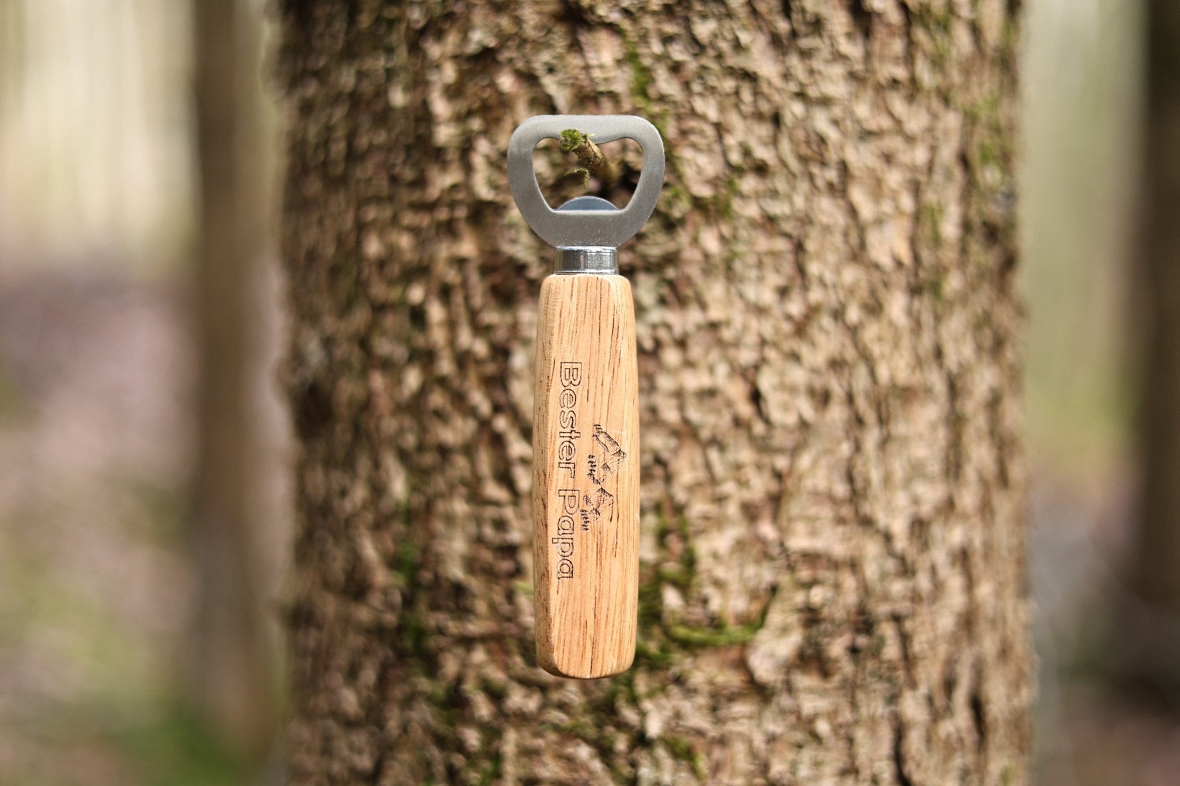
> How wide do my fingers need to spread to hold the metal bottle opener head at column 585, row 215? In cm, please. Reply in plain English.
The width across the metal bottle opener head at column 585, row 215 works out to 4.5 centimeters.
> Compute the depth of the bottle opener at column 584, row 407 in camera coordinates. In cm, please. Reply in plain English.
The bottle opener at column 584, row 407 sits 35.1 centimeters from the camera.
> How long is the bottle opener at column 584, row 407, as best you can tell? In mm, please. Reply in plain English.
End to end, the bottle opener at column 584, row 407 spans about 159 millimeters.
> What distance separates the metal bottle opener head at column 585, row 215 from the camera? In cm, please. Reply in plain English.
From where the picture was taken, the metal bottle opener head at column 585, row 215 is about 35.3 centimeters away.
